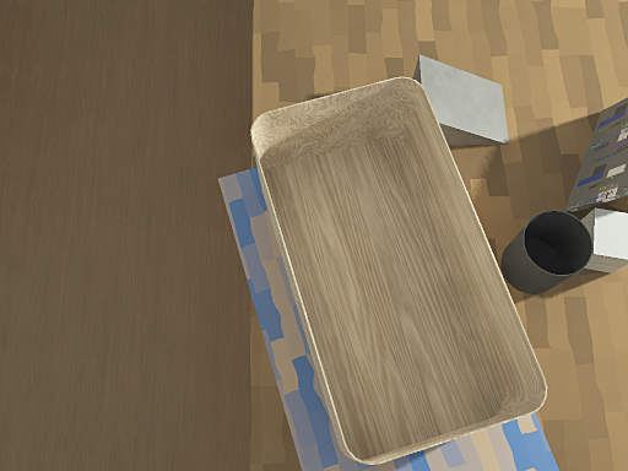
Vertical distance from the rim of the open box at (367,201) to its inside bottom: 5.9 in
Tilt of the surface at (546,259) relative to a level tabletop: 0°
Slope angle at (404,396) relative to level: 0°
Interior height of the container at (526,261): 3.7 in
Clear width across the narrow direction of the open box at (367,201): 8.2 in
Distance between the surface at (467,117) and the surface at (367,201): 7.1 in
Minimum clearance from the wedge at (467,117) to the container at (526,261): 5.4 in
